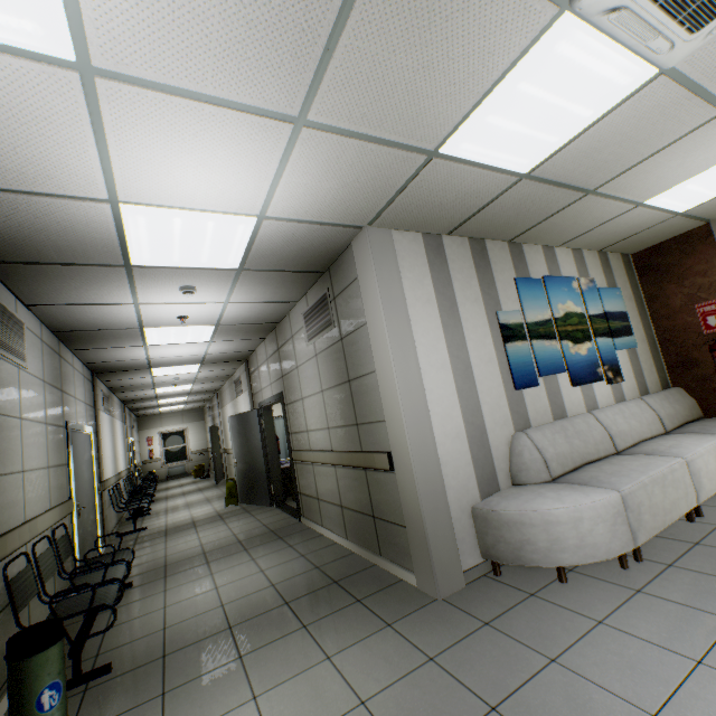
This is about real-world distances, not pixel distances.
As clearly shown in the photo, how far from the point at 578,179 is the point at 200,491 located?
12.5 metres

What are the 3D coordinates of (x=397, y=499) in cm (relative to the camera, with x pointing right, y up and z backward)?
(37, -133, -336)

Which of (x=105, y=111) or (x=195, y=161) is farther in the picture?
(x=195, y=161)

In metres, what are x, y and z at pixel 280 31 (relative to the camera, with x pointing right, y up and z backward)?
(-0.34, 1.44, -1.58)

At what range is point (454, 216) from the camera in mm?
3502

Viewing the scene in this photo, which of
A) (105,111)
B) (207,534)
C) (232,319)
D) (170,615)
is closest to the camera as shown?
(105,111)

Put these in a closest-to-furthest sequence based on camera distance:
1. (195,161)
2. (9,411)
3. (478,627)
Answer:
(195,161) < (478,627) < (9,411)

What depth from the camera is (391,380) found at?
322 cm

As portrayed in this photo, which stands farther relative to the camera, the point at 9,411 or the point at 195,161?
the point at 9,411

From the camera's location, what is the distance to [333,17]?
5.12 feet

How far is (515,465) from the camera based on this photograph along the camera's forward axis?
352 cm

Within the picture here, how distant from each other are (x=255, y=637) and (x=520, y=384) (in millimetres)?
3405

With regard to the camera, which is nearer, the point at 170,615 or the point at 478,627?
the point at 478,627

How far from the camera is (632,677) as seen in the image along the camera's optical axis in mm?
1863

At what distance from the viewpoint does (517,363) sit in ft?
13.0

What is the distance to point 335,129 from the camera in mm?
2186

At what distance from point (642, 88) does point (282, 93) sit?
229 cm

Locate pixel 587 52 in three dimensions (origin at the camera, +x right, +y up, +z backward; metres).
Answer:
(1.26, 1.68, -1.96)

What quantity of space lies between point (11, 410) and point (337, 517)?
3540 mm

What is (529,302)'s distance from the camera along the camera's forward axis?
4.29m

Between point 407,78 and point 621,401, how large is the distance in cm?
481

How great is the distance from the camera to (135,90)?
1.72 m

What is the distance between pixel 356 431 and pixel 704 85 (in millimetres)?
3836
